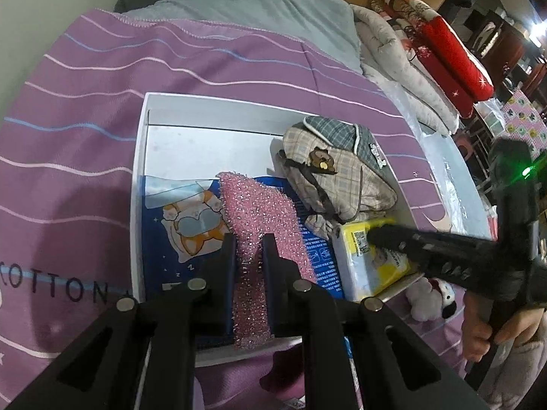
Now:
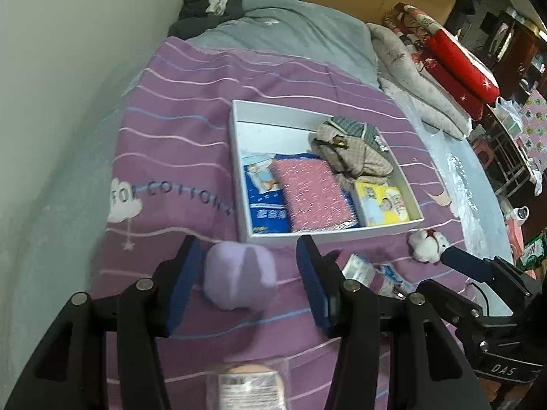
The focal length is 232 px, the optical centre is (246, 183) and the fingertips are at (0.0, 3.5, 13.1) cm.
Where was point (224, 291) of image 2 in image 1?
out of view
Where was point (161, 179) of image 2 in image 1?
[13, 258]
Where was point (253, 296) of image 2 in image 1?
out of view
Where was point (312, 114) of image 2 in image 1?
[278, 110]
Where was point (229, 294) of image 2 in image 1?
out of view
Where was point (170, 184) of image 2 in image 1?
[21, 271]
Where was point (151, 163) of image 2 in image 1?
[11, 219]
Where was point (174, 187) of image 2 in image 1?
[26, 276]
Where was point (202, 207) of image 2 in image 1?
[70, 310]
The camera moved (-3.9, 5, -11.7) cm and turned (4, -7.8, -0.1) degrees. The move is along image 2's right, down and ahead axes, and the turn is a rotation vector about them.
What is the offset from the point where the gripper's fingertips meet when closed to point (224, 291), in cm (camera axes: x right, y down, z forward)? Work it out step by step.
In image 1: out of view, so can't triangulate
Estimated depth ≈ 16.9 cm
Right of the camera ≈ -1.7 cm
Down from the camera ≈ 8.6 cm
From the fingertips = (right, down, depth) − fingertips = (-1.7, 8.6, 16.9) − (0.0, 3.5, 13.1) = (-1.7, 5.1, 3.8) cm
If I closed now, would that point be between the fingertips? no
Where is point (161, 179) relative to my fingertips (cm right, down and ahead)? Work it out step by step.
In image 1: (13, 258)
Lens distortion: too large to triangulate
Estimated depth ≈ 21.2 cm
Right of the camera ≈ -8.1 cm
Down from the camera ≈ -0.3 cm
From the fingertips = (right, down, depth) − fingertips = (-8.1, -0.3, 21.2) − (0.0, 3.5, 13.1) = (-8.1, -3.8, 8.1) cm
If I closed now, would that point be between the fingertips? no
